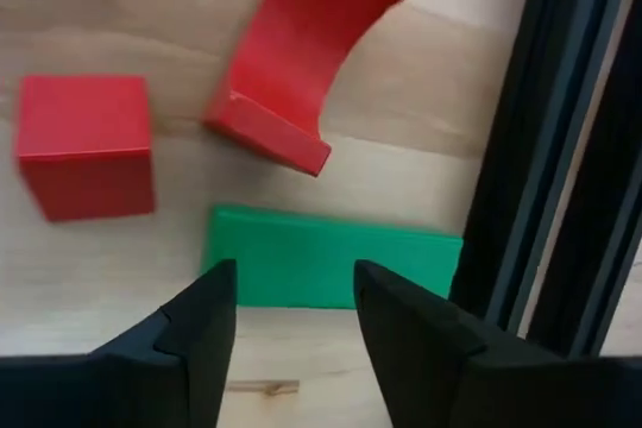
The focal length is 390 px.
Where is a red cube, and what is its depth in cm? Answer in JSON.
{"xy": [83, 146], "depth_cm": 9.4}
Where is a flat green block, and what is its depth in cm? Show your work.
Position in the image: (331, 255)
Edge pixels: (325, 307), (336, 219)
Span in pixels = sqrt((336 - 325)**2 + (307 - 219)**2) = 89 px
Actual span ~ 3.2 cm
Distance from the camera = focal length * actual span / span in pixels = 390 * 3.2 / 89 = 14.0 cm
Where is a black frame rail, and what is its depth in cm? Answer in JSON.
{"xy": [556, 178], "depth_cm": 15.8}
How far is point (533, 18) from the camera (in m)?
0.141
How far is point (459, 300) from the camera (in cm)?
16.5
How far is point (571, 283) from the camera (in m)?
0.176
